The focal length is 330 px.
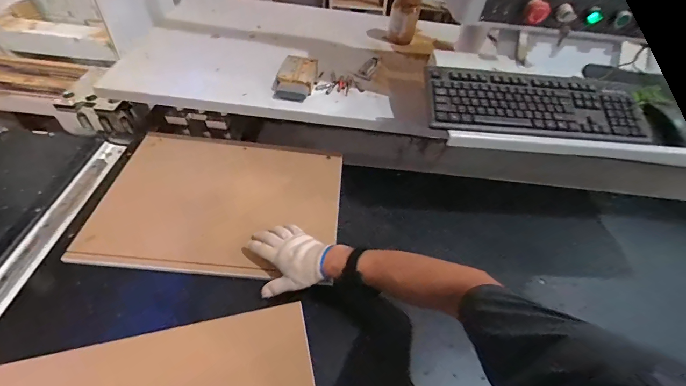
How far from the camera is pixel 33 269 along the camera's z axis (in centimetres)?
62.1

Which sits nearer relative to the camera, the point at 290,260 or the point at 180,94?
the point at 290,260

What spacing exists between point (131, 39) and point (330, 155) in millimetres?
612

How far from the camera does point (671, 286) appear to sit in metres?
0.73

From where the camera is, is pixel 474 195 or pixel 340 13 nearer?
pixel 474 195

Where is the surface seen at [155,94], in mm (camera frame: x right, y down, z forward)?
(-432, -226, 758)

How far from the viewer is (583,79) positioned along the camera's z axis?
26.93 inches

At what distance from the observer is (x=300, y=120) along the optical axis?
76.9cm

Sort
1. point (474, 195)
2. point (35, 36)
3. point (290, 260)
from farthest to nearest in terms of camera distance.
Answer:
point (35, 36) > point (474, 195) > point (290, 260)

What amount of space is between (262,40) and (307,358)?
86.7cm

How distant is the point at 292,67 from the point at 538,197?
763 mm

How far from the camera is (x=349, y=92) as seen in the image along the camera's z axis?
82.4 centimetres

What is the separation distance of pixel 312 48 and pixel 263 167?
0.42 metres

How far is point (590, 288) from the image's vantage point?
2.366 feet

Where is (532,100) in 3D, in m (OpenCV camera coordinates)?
(0.368, -0.179, 0.638)

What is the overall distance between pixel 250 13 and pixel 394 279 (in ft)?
3.11

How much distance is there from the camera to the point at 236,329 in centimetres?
49.5

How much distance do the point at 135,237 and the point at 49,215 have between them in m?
0.22

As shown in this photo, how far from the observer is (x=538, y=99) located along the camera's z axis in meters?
0.64

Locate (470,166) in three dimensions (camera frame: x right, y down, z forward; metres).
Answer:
(0.413, -0.086, 1.063)

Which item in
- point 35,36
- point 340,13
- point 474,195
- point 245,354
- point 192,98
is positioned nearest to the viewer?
point 245,354

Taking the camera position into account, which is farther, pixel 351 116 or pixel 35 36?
pixel 35 36

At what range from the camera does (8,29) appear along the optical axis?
1237 millimetres
